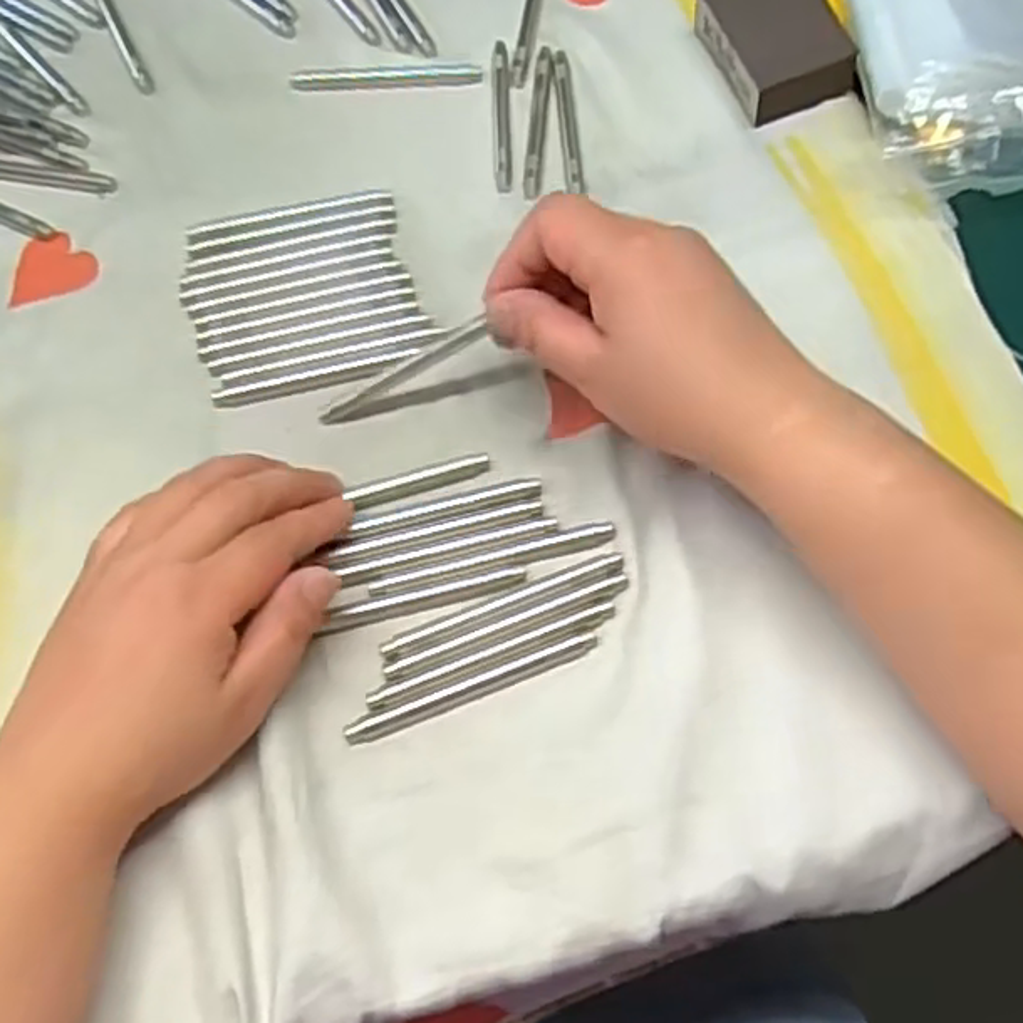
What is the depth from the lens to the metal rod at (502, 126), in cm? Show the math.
Edge pixels: (499, 40), (503, 193)
True size across the view ≈ 7.2 cm
Apparent size = sqrt((503 - 499)^2 + (193 - 40)^2) = 153 px
Focal length ≈ 1040 px
Depth = focal length * true size / apparent size = 1040 * 7.2 / 153 = 48.9 cm
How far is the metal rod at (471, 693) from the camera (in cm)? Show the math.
Edge pixels: (344, 738), (598, 641)
True size across the view ≈ 9.6 cm
Apparent size = sqrt((598 - 344)^2 + (738 - 641)^2) = 272 px
Depth = focal length * true size / apparent size = 1040 * 9.6 / 272 = 36.7 cm
